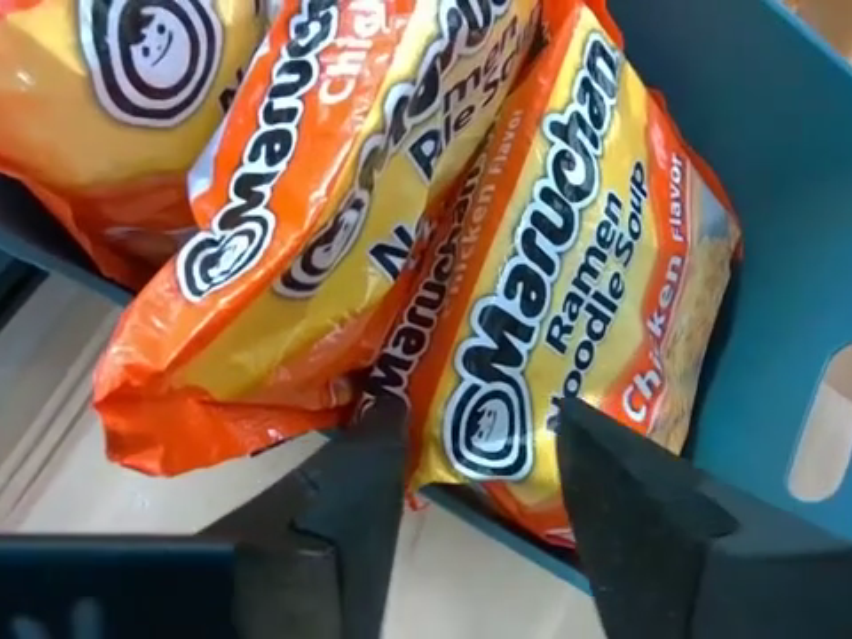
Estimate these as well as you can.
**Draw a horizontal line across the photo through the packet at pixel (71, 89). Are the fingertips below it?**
yes

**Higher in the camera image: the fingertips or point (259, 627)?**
the fingertips

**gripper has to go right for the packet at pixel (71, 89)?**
no

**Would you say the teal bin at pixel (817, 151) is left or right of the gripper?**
right

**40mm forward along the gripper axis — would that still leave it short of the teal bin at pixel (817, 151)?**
yes

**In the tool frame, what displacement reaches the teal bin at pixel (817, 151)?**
right by 103mm, up by 46mm, forward by 81mm

